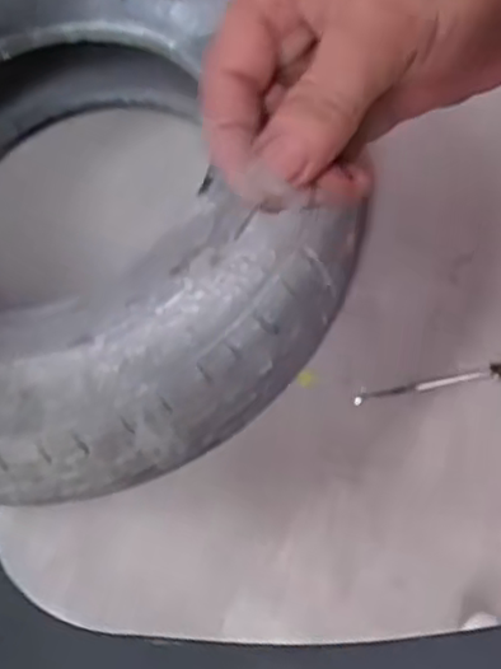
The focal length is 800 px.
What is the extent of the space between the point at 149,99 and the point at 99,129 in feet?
0.22

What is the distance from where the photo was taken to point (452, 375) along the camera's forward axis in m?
0.78

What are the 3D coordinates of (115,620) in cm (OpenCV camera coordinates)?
(-11.8, 25.1, 78.1)

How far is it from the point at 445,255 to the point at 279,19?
63.7cm

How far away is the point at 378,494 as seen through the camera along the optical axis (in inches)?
30.19

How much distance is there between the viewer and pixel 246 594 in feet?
2.51

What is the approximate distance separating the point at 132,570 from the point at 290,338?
0.891ft

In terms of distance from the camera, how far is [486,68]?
253mm

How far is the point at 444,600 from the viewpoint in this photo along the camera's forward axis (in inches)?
28.38

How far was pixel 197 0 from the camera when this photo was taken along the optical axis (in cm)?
79.5

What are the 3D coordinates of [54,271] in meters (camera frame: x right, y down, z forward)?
(-0.230, -0.078, 0.978)

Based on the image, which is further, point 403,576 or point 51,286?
point 51,286

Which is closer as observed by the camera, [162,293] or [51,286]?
[162,293]

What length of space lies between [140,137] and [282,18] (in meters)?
0.73

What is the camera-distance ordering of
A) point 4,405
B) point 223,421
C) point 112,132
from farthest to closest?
1. point 112,132
2. point 223,421
3. point 4,405

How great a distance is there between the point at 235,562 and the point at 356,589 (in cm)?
11.4

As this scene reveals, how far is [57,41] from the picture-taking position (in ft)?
2.77

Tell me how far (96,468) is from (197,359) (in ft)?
0.41

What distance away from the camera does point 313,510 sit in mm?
776

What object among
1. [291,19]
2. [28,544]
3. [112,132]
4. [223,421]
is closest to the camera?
[291,19]

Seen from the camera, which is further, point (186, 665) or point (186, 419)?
point (186, 419)

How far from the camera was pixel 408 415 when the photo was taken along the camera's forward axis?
0.78m

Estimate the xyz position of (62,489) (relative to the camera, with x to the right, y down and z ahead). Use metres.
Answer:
(-0.151, 0.123, 0.702)
